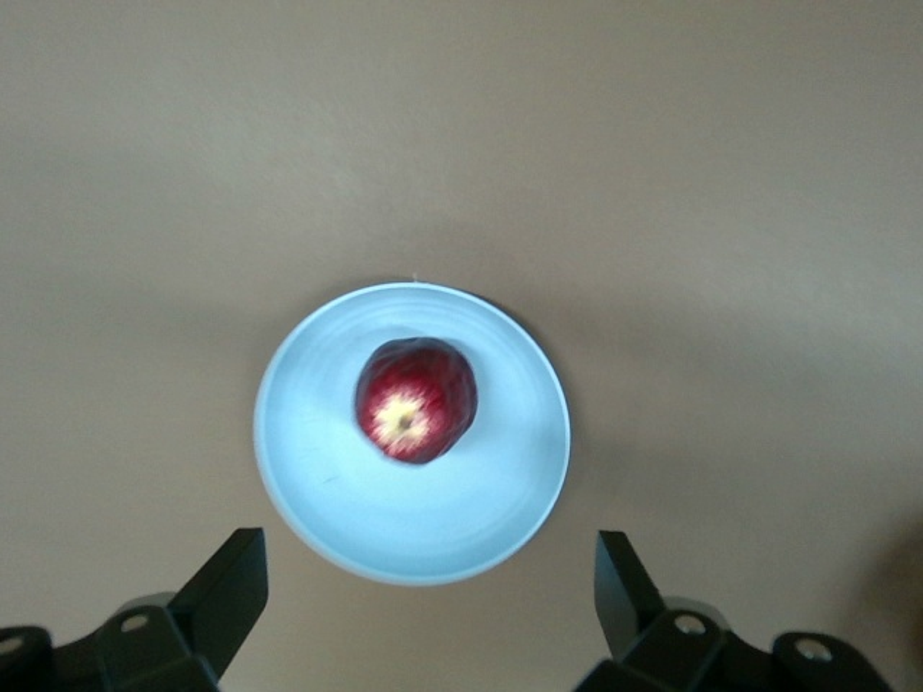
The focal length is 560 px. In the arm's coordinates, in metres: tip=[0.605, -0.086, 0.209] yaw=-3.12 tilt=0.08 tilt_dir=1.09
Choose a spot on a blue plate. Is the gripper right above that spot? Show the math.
Blue plate: at (395, 522)
Going straight down, the gripper lands at: (456, 429)
Gap right in the image ≈ -0.047 m
Gap up in the image ≈ -0.088 m
Image right, in the arm's axes = (cos(yaw), sin(yaw)) = (cos(-3.12), sin(-3.12)) = (-1.000, -0.022)
Image up, in the arm's axes = (-sin(yaw), cos(yaw)) = (0.022, -1.000)
Move = gap right * image right + gap up * image up = -0.047 * (-1.000, -0.022) + (-0.088) * (0.022, -1.000) = (0.045, 0.089) m
Target = tip + move = (0.605, -0.086) + (0.045, 0.089) = (0.650, 0.003) m
Distance to move = sqrt(0.045^2 + 0.089^2) = 0.100 m
Lined up (within 0.02 m)? 0.100 >= 0.02, so no
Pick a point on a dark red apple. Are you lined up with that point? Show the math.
Dark red apple: at (414, 392)
Going straight down, the gripper lands at: (456, 429)
Gap right in the image ≈ -0.021 m
Gap up in the image ≈ 0.022 m
Image right, in the arm's axes = (cos(yaw), sin(yaw)) = (cos(-3.12), sin(-3.12)) = (-1.000, -0.022)
Image up, in the arm's axes = (-sin(yaw), cos(yaw)) = (0.022, -1.000)
Move = gap right * image right + gap up * image up = -0.021 * (-1.000, -0.022) + 0.022 * (0.022, -1.000) = (0.021, -0.022) m
Target = tip + move = (0.605, -0.086) + (0.021, -0.022) = (0.626, -0.108) m
Distance to move = sqrt(0.021^2 + (-0.022)^2) = 0.030 m
Lined up (within 0.02 m)? 0.030 >= 0.02, so no
